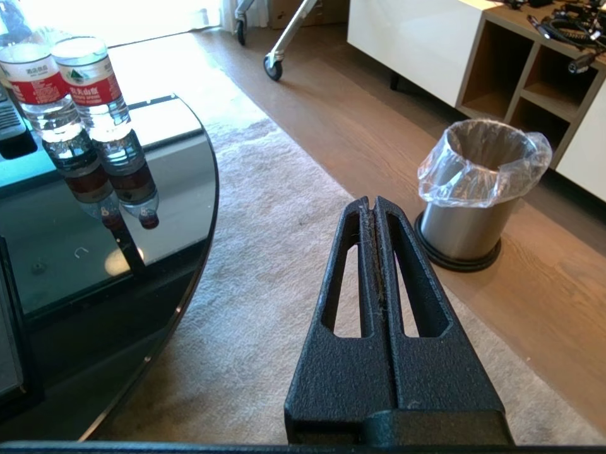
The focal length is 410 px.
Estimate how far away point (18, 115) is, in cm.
62.6
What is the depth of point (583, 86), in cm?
113.1
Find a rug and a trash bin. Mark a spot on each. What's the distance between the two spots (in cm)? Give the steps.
Rug: at (207, 398), depth ≈ 80.6 cm
Trash bin: at (466, 226), depth ≈ 94.5 cm
Gap in the image plane ≈ 64.6 cm
Depth gap = 94.5 − 80.6 = 13.9 cm
Straight-line distance = √(gap in the image plane² + depth gap²) = √(64.6² + 13.9²) = 66.1 cm
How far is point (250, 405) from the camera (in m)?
0.800
